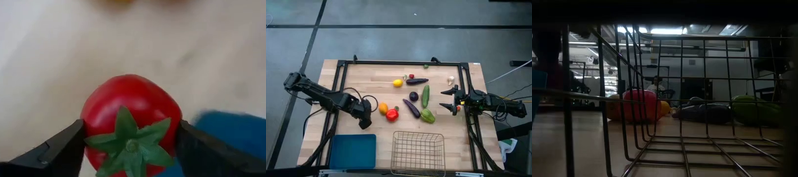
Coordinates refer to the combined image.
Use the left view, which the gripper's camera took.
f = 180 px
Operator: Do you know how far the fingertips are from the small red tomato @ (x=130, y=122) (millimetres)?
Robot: 24
